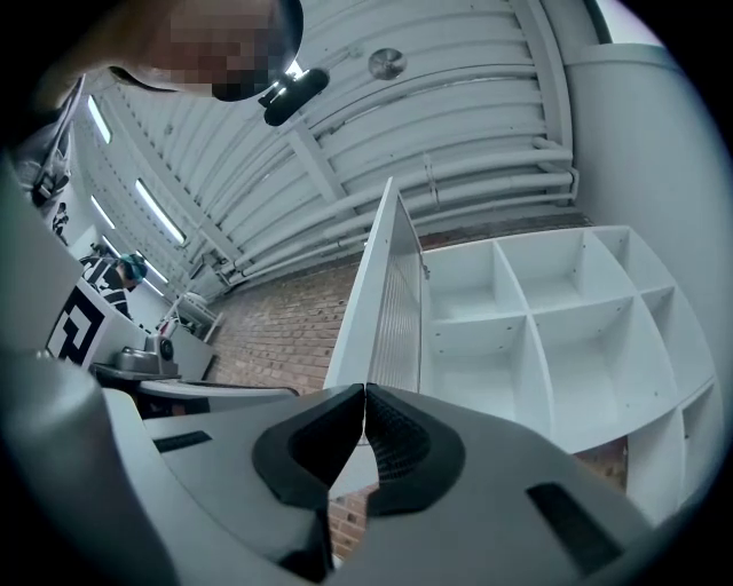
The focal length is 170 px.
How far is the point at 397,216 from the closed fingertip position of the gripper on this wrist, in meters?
0.381

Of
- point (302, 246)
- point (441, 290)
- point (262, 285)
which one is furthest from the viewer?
point (262, 285)

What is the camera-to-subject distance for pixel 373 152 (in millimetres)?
1170

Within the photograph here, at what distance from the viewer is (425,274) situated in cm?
60.6

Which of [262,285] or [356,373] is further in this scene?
[262,285]

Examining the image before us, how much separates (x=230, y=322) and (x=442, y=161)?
2.841 metres

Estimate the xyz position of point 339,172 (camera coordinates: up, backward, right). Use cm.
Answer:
(110.8, -133.6, -23.3)

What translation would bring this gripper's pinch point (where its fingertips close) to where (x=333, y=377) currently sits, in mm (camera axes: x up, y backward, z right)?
(-13, -26, -19)

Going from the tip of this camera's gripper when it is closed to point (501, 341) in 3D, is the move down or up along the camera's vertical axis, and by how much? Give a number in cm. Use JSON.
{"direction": "down", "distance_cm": 8.8}

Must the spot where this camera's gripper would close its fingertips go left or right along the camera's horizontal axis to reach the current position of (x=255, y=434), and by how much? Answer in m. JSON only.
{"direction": "left", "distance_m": 0.036}

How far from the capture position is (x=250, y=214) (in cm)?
179.5

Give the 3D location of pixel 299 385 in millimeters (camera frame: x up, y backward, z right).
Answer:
(-496, -874, -371)

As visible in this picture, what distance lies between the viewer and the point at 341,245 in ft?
4.753

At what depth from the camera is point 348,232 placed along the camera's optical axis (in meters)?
1.439

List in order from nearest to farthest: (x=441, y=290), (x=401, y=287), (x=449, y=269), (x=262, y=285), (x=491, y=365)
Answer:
(x=401, y=287) < (x=491, y=365) < (x=449, y=269) < (x=441, y=290) < (x=262, y=285)

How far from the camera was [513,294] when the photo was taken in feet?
1.372

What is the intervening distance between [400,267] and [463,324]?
26.4 cm

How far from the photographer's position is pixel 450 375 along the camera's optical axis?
545 mm

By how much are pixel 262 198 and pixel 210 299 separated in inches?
105.67

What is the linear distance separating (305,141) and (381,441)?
5.399ft

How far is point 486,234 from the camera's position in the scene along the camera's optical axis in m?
1.019

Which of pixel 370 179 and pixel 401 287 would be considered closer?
pixel 401 287

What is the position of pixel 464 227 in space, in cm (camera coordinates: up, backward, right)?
(52.9, -116.0, 74.9)

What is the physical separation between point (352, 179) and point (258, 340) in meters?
1.646

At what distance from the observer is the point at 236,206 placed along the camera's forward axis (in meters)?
1.721

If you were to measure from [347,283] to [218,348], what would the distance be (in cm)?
175.7

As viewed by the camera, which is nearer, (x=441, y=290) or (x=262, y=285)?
(x=441, y=290)
